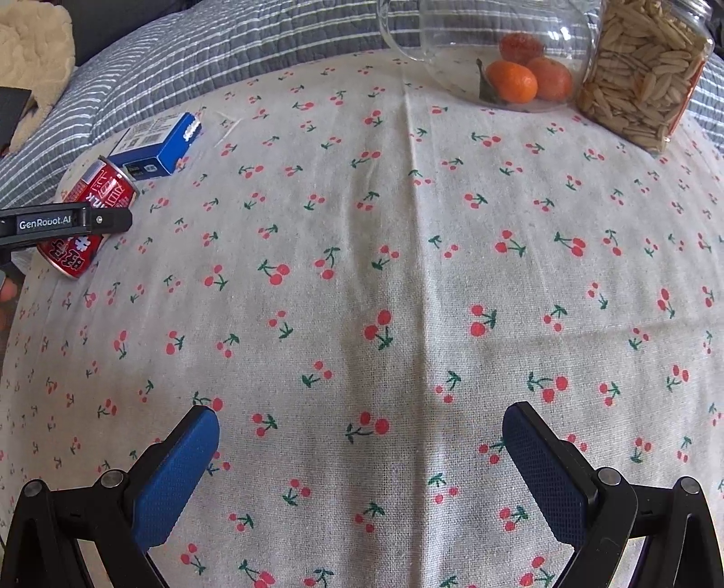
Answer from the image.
I want to know how far the can at 97,190 is from the camera. about 7 inches
For this image, determine the depth of the spot at pixel 605,465. about 4 inches
Please tell me the depth of the spot at pixel 575,59 as seen from the camera. about 6 inches
What's the depth to the spot at pixel 467,309? about 6 inches
what depth is the spot at pixel 506,242 at about 6 inches
Let me know the depth of the spot at pixel 397,242. about 6 inches
